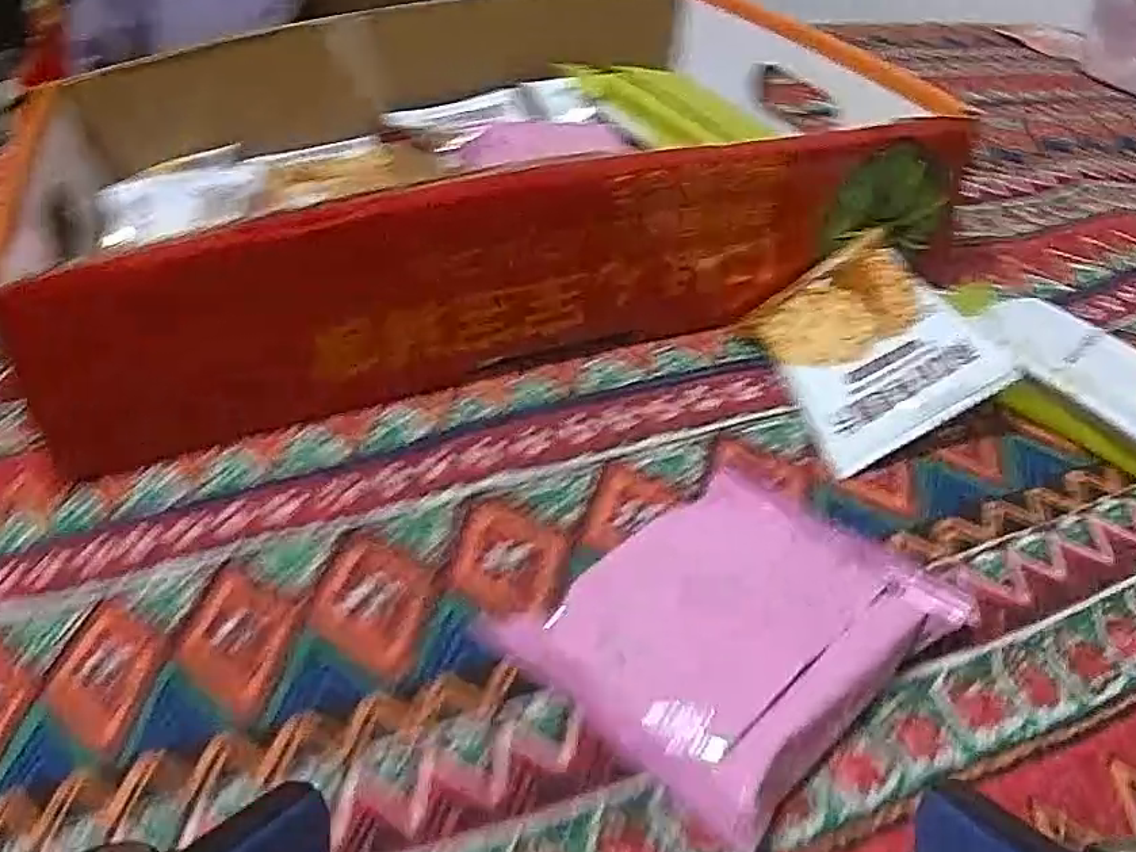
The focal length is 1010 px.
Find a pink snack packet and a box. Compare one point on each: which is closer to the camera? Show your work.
Pink snack packet: at (727, 642), depth ≈ 21.0 cm
Box: at (283, 317), depth ≈ 26.5 cm
Depths: 21.0 < 26.5
Closer to the camera: pink snack packet
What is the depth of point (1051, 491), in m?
0.281
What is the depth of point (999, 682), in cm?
22.8
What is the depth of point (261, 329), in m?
0.265
